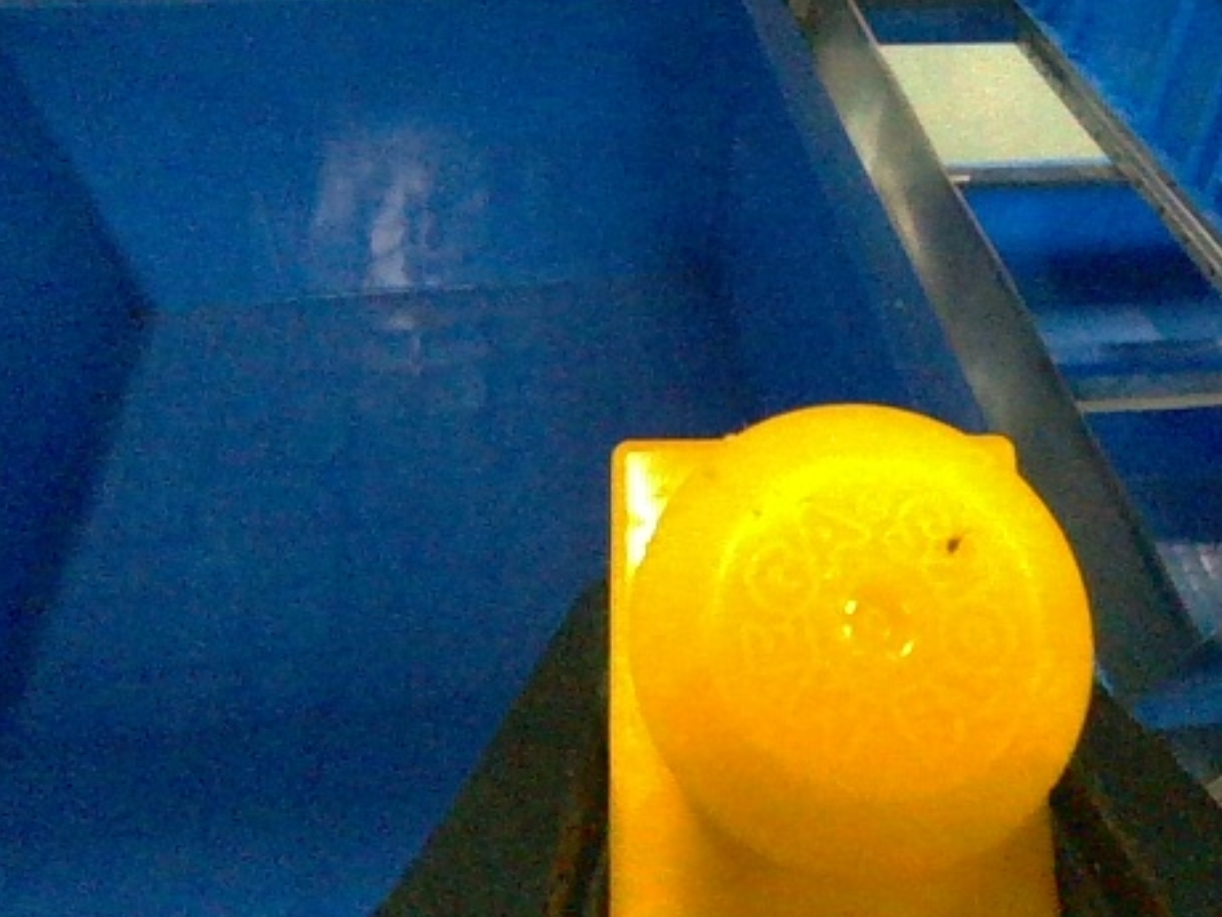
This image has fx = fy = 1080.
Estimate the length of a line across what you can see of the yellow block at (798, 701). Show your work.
Real size ≈ 3.2 cm
Edge pixels: (612, 701), (1087, 701)
Size in pixels = 1087 - 612 = 475 px
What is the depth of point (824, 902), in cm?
6.7
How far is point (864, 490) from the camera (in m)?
0.067
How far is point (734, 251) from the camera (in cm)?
51.6
